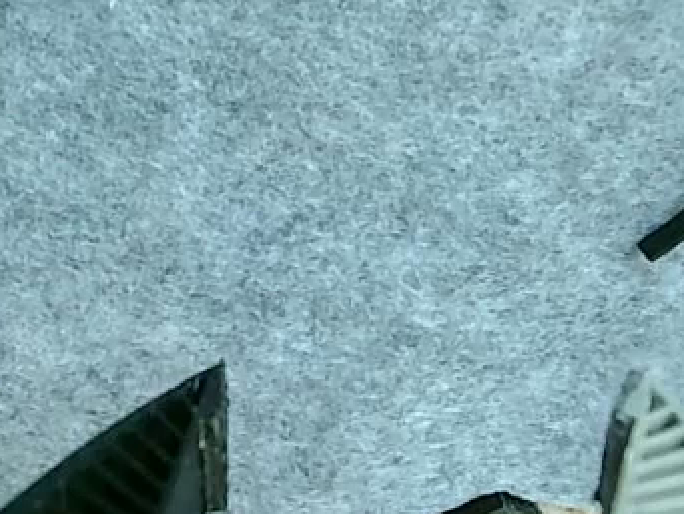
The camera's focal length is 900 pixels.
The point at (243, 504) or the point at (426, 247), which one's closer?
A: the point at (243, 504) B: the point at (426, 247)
B: the point at (426, 247)
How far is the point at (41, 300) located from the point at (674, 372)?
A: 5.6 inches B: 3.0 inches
A: 5.6 inches
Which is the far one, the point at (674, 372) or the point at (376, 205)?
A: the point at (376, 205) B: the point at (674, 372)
B: the point at (674, 372)
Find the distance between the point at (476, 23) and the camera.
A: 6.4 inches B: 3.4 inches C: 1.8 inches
A: 6.4 inches
